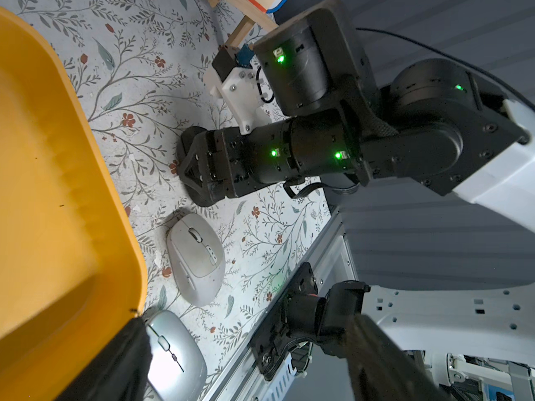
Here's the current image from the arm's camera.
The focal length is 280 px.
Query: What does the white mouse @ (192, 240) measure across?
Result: About 6.1cm
